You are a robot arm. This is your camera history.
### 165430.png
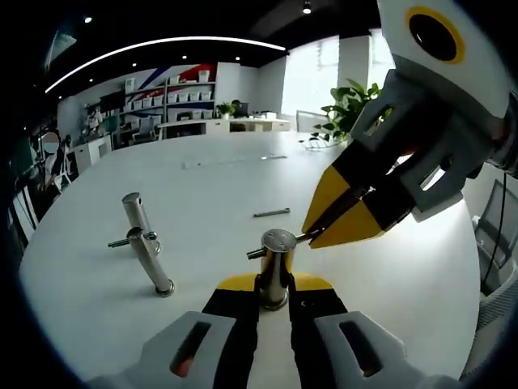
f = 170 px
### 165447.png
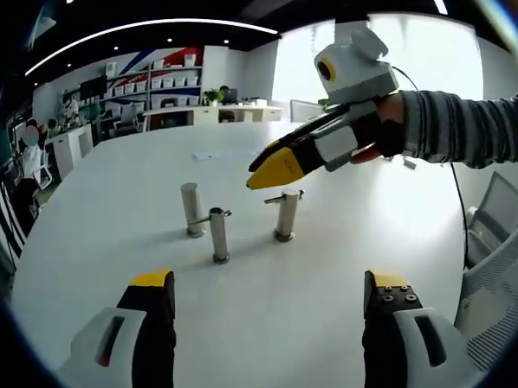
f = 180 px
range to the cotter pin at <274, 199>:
19.5 centimetres
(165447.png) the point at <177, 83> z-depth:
375.4 centimetres
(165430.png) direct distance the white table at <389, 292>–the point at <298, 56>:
452.4 centimetres
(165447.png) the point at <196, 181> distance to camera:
34.2 centimetres
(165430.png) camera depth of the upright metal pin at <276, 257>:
9.0 centimetres
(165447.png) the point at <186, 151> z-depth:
51.0 centimetres
